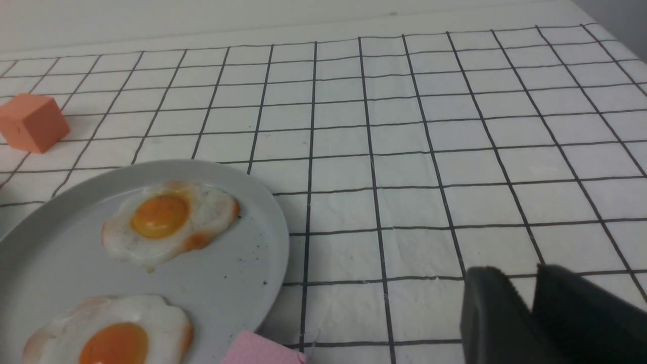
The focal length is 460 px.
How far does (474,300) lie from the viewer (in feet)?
0.311

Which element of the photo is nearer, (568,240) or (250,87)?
(568,240)

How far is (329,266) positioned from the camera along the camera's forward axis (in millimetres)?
279

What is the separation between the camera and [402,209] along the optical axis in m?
0.310

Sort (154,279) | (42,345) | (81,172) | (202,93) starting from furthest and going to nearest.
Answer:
(202,93) > (81,172) > (154,279) > (42,345)

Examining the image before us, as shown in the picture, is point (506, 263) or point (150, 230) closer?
point (506, 263)

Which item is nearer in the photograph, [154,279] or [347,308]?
[347,308]

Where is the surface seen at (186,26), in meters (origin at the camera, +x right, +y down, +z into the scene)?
(-0.168, -0.187, 0.526)

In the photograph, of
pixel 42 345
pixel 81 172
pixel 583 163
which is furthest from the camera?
pixel 81 172

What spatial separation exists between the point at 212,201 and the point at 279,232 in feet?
0.210

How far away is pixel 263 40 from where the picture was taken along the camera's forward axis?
1.671 feet

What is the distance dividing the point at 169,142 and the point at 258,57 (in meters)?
0.152

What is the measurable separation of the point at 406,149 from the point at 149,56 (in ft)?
1.034

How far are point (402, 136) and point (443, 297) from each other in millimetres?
152

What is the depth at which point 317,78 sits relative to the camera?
0.445 meters

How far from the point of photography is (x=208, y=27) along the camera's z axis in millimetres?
527

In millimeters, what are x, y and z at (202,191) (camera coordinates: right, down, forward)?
(-94, 1, 329)

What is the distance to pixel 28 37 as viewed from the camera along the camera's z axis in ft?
1.708

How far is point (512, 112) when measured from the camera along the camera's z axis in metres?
0.381

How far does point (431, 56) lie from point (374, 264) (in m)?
0.266

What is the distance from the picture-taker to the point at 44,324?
26.0cm

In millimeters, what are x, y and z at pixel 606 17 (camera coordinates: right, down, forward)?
(304, -193, 512)

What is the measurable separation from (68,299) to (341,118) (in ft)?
0.785
